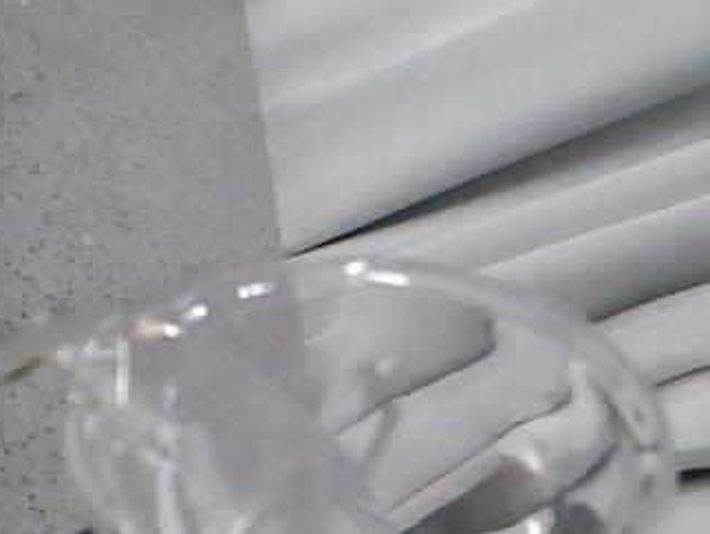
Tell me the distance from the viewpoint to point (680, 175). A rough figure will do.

57 centimeters, roughly.

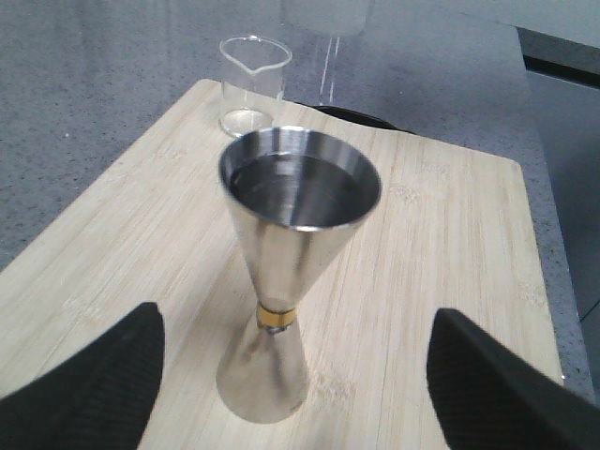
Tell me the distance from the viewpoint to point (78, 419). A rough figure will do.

7 centimeters, roughly.

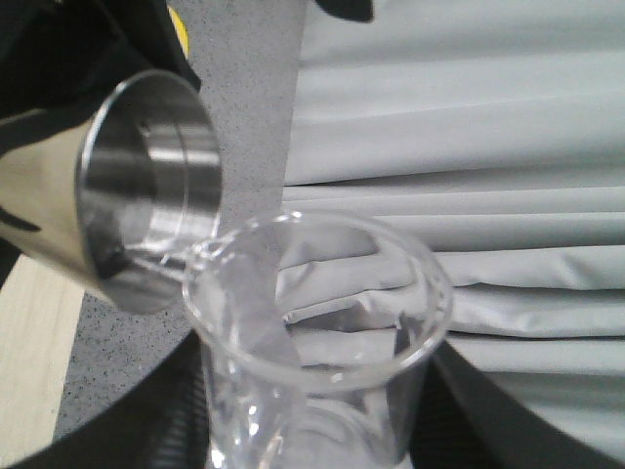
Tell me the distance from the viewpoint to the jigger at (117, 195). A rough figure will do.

10 centimeters, roughly.

